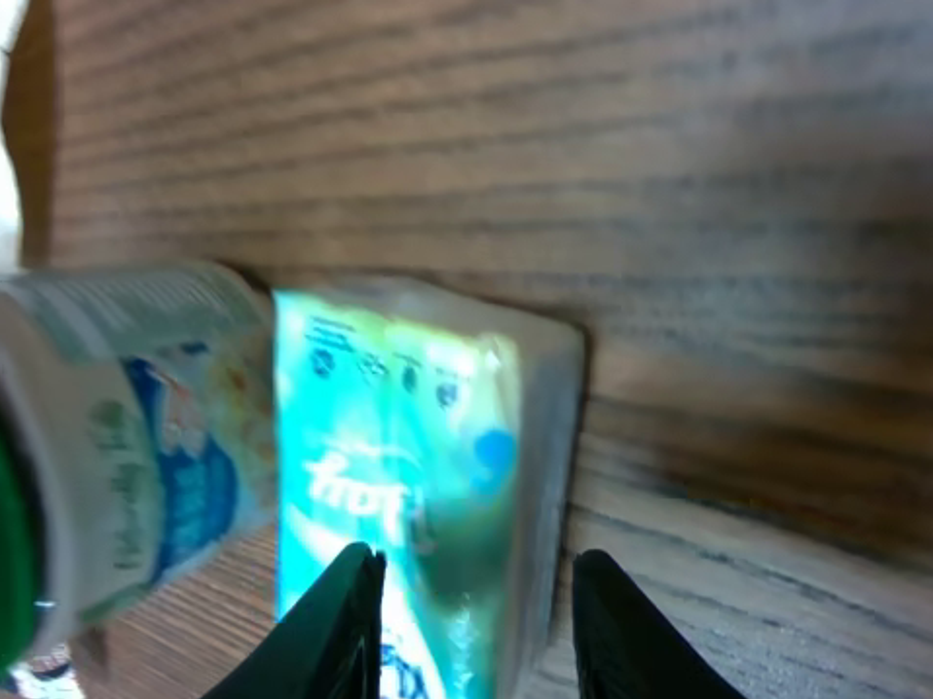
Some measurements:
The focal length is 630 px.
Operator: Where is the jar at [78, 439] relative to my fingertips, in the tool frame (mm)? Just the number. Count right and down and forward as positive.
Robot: -62, -20, 7
